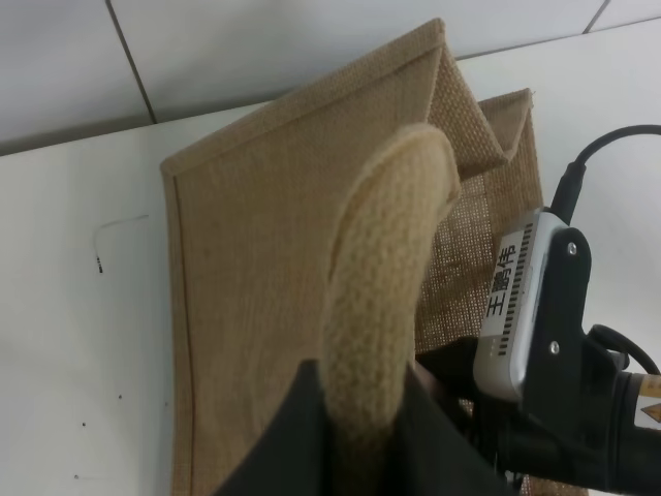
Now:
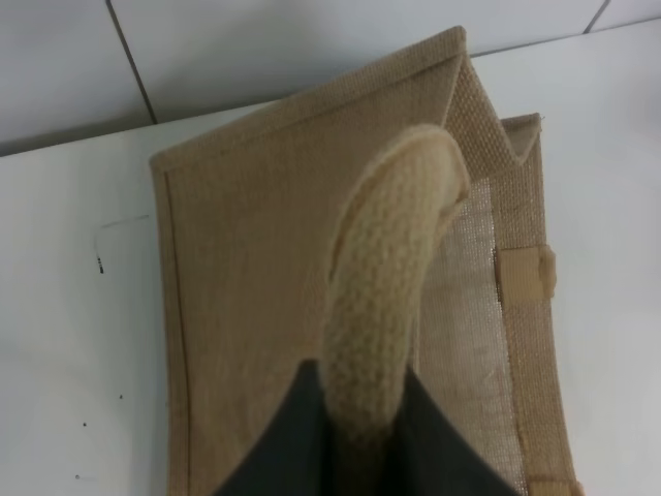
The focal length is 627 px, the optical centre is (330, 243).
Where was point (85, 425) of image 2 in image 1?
[83, 424]
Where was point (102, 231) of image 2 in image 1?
[102, 232]
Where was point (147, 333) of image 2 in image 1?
[146, 333]
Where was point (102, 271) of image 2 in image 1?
[101, 271]
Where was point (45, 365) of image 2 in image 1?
[45, 365]
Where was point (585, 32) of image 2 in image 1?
[585, 32]
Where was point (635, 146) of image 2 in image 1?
[634, 146]
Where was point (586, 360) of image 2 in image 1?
hidden
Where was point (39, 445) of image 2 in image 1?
[39, 446]
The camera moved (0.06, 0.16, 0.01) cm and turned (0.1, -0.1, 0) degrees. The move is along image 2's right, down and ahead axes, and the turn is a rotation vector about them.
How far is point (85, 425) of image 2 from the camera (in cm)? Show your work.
Match in image 1: (83, 424)
Lens distortion: small
With the camera's turn undone = (83, 424) rotated by (-0.1, 0.1, 0) degrees = (84, 425)
Disparity in x = 84 - 85 = -1 px, too small to triangulate
Depth ≈ 49.9 cm
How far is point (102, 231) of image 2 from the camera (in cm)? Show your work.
Match in image 1: (102, 232)
Lens distortion: small
With the camera's turn undone = (102, 232) rotated by (-0.1, 0.1, 0) degrees = (103, 233)
Disparity in y = 233 - 231 = 2 px, too small to triangulate
Depth ≈ 53.5 cm
